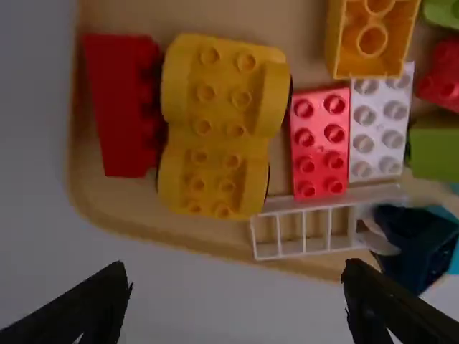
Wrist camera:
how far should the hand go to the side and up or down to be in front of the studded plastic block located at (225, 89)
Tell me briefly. 0.5 cm left and 5.2 cm up in the tool frame.
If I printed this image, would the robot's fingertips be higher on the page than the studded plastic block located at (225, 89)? No.
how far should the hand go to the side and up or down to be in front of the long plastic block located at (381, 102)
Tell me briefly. 7.6 cm right and 4.3 cm up in the tool frame.
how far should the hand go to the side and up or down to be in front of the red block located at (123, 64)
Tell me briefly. 4.8 cm left and 6.3 cm up in the tool frame.
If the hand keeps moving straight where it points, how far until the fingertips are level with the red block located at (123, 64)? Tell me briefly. 5.6 cm or so.
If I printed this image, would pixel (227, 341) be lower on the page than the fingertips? Yes.
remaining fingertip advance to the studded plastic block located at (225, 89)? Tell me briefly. 6.1 cm more.
